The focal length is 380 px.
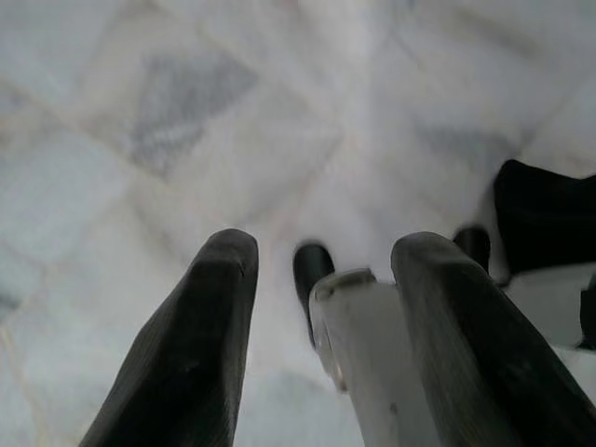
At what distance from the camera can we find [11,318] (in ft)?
2.01

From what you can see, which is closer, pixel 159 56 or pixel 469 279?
pixel 469 279

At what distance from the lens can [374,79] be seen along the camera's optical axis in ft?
2.15

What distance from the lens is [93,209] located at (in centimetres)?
62.3

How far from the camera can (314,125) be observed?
646mm

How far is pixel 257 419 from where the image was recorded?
627 millimetres

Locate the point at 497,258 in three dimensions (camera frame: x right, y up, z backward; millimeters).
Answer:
(351, -62, -668)

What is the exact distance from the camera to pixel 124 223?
62.6cm

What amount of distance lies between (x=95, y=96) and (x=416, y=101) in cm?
54.8

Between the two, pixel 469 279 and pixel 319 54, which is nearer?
pixel 469 279

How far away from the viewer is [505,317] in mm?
64

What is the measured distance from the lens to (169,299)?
0.07 meters

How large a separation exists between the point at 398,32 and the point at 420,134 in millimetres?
185

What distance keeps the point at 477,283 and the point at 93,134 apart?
2.258 ft

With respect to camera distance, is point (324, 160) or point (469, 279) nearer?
point (469, 279)

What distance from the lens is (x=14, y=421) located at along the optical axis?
0.61 m

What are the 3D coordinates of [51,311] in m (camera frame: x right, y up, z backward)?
(-0.413, -0.146, -0.617)

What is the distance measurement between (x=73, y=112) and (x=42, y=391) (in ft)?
1.52

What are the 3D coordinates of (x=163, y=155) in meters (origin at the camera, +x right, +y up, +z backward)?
(-0.231, 0.113, -0.629)

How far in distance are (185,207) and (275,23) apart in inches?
13.76

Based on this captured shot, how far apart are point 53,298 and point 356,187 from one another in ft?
1.77
